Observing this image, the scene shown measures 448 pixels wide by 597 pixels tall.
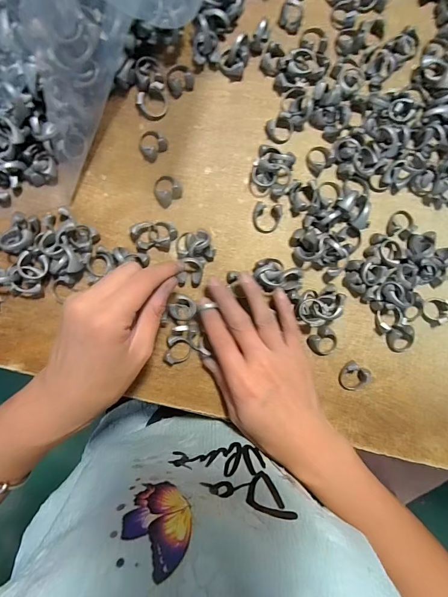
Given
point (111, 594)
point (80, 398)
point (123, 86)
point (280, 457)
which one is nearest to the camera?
point (111, 594)

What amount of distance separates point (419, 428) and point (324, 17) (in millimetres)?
382

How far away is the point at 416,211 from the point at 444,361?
0.14m

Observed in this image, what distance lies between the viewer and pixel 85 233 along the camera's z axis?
0.953 ft

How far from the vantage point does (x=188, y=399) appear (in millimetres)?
309

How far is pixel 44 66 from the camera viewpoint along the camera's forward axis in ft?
0.86

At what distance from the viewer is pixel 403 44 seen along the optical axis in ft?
1.00

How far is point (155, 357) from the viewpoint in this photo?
307mm

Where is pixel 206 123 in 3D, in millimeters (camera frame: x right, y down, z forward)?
(-15, -153, 305)

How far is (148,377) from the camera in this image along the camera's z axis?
30.6 cm

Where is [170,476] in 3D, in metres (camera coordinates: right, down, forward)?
(-0.034, 0.115, 0.223)

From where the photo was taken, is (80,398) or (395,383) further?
(395,383)

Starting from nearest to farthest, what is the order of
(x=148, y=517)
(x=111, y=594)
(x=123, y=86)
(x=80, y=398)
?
(x=111, y=594) → (x=148, y=517) → (x=80, y=398) → (x=123, y=86)

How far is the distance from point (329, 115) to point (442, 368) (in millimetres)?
252

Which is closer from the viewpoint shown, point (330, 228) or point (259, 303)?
point (259, 303)

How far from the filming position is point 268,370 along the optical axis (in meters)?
0.27

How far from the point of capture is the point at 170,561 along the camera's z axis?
167 mm

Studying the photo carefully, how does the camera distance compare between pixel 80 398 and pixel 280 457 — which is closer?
pixel 80 398

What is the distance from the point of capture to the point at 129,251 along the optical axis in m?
0.30

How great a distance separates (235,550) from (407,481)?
1054 mm

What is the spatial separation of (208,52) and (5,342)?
30.1 centimetres

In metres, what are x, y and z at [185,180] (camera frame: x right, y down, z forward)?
(-0.034, -0.104, 0.305)

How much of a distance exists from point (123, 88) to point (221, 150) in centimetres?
9.8
